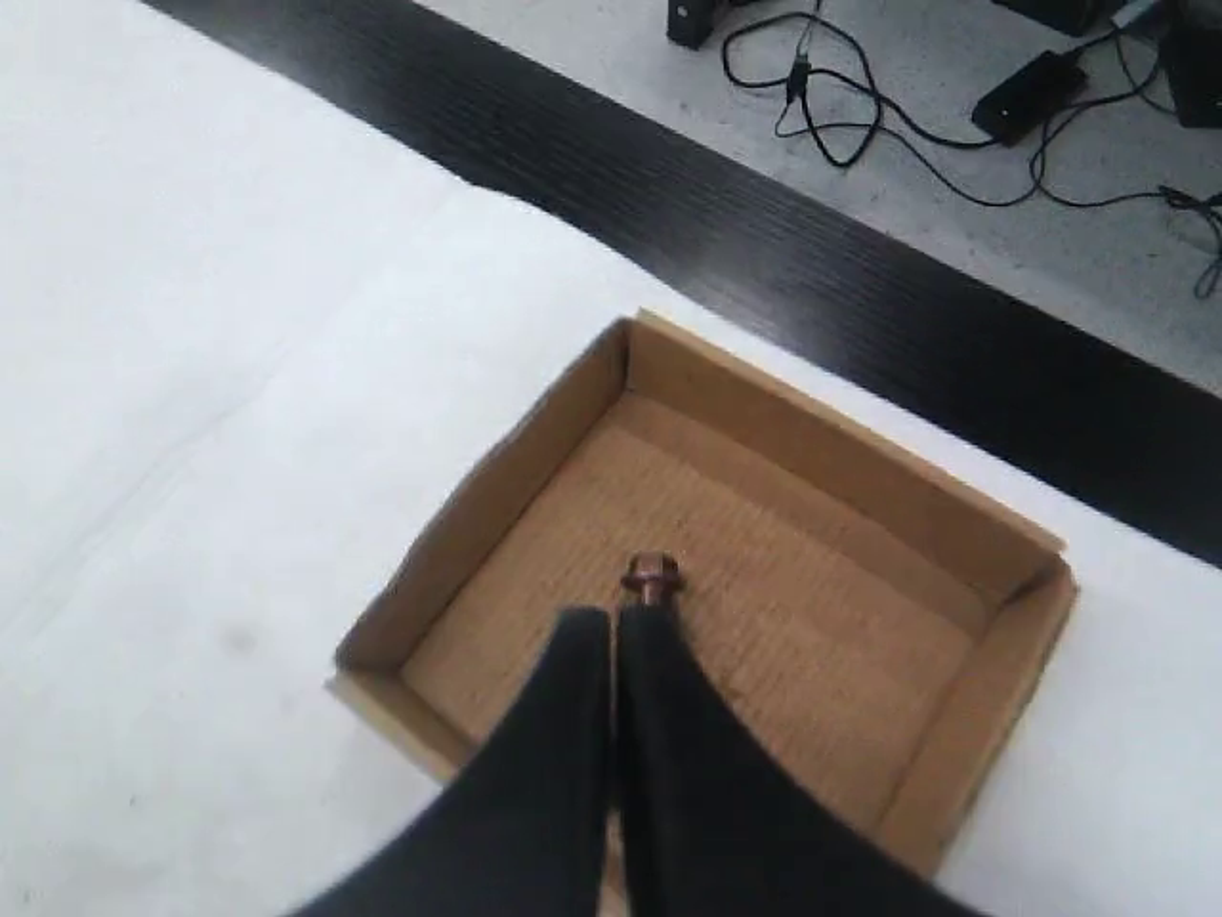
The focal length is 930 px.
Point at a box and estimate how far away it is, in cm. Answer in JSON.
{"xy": [516, 478], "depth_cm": 30.4}
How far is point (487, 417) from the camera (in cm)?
33.6
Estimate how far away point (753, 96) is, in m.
1.372
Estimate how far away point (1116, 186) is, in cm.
130.6
